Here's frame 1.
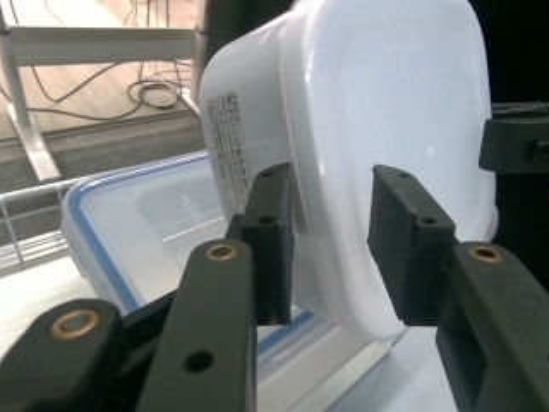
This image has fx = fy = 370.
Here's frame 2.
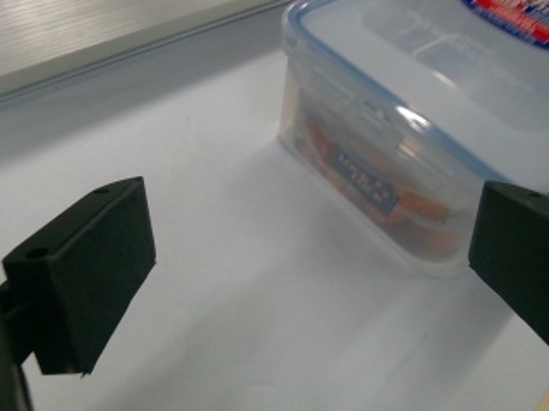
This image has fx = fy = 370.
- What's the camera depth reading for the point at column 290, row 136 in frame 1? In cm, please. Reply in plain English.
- 11.8 cm.
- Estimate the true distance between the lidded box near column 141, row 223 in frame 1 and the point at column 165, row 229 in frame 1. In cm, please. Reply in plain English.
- 1.1 cm or so.
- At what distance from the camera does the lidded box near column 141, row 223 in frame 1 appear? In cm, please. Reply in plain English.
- Close to 18.0 cm.
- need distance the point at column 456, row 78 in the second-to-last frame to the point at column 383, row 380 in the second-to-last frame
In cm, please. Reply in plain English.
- Around 38.1 cm, point to point.
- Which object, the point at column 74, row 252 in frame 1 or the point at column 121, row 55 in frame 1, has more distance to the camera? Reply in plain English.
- That would be the point at column 121, row 55 in frame 1.
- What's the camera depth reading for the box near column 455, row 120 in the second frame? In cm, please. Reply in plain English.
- It's about 12.4 cm away.
